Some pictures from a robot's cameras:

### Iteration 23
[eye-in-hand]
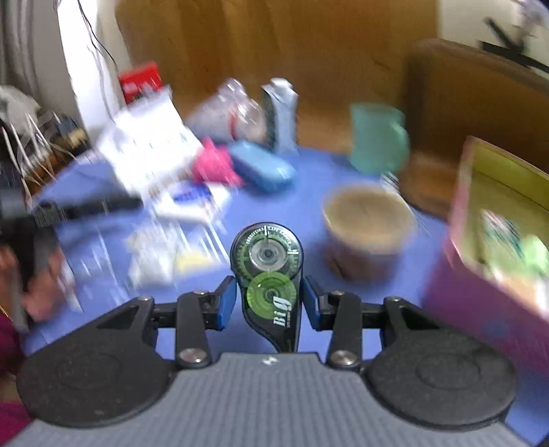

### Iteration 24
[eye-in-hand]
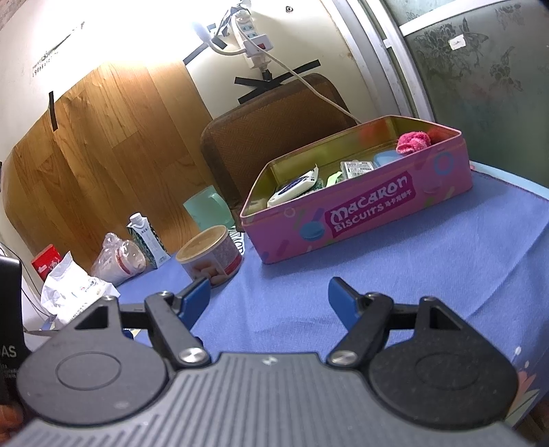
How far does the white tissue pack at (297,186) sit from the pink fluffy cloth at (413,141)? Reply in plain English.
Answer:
Roughly 20.2 cm in a straight line.
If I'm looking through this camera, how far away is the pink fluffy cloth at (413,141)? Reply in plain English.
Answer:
About 33.0 cm from the camera.
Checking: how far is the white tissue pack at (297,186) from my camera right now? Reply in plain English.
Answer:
It's about 41.4 cm away.
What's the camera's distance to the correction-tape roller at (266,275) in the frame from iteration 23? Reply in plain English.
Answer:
About 12.5 cm from the camera.
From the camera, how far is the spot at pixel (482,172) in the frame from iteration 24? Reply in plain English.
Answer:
Estimated at 24.5 cm.
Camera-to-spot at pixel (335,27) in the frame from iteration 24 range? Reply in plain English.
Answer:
Looks like 51.2 cm.
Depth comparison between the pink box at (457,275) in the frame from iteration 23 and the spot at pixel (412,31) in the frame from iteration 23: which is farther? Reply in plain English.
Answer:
The spot at pixel (412,31) in the frame from iteration 23 is more distant.
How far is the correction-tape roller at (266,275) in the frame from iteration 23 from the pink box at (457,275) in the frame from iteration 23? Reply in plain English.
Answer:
It's about 17.1 cm.
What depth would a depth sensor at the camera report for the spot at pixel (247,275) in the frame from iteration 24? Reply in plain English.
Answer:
About 30.0 cm.
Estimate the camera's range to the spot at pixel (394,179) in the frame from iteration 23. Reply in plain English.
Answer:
I'd say 36.8 cm.
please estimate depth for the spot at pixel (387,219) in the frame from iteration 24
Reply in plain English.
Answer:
I'd estimate 26.5 cm.
